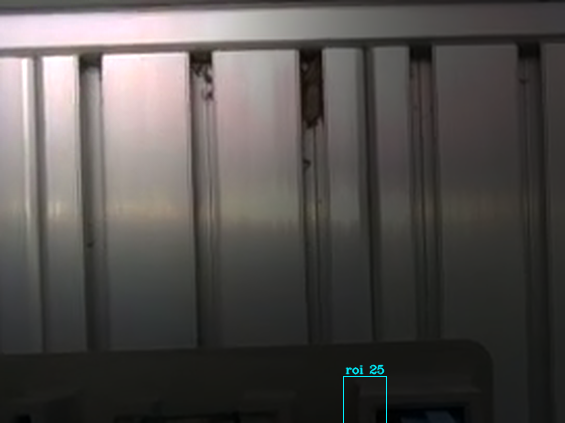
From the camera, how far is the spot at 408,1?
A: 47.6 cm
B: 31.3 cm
B
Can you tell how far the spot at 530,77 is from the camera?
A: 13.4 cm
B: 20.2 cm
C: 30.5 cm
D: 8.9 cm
C
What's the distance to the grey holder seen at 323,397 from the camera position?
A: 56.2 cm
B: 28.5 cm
B
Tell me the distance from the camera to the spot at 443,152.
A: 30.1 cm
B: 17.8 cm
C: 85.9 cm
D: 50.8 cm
A
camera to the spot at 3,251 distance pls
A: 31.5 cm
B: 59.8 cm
A
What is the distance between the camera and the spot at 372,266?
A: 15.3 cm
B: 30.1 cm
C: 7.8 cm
B
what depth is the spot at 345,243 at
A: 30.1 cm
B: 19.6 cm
A
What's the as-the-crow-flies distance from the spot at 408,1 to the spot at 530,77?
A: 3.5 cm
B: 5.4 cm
B
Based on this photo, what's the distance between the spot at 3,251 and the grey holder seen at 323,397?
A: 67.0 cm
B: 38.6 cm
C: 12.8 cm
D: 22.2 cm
C
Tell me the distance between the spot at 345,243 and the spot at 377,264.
1.4 cm
